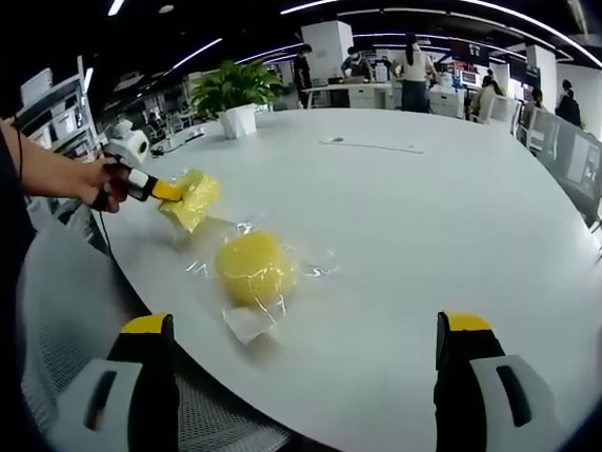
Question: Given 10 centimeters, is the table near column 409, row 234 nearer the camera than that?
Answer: no

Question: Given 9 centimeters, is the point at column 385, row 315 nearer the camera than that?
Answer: no

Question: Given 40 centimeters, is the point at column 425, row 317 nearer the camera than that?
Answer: yes

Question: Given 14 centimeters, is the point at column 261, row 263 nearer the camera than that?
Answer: no

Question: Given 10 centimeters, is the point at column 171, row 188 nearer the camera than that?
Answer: no

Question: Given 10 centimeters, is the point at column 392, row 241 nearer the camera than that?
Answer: no

